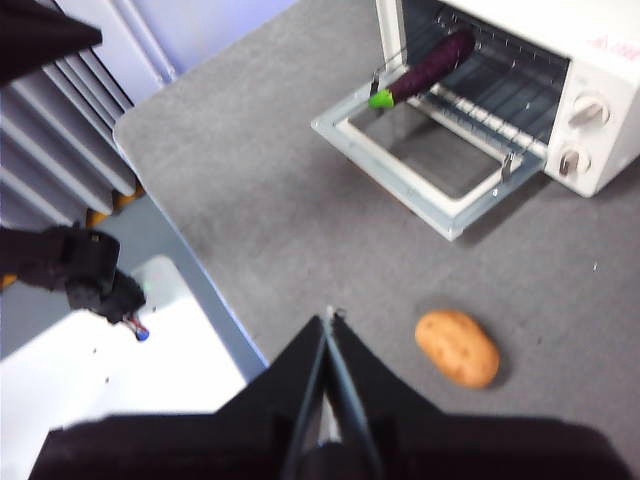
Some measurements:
(1) So how far away from us is the surface at [454, 155] in this picture? Reply in plain English.
Solution: Depth: 64.1 cm.
(2) Find the depth of the surface at [543, 398]. Reply in plain English.
Solution: That's 46.4 cm.
(3) Work out how far the surface at [292, 445] is from the camera's viewpoint. Reply in plain English.
Solution: Roughly 7.4 cm from the viewpoint.
(4) I need to know: is the surface at [539, 146] over 100 cm from the camera?
Solution: No
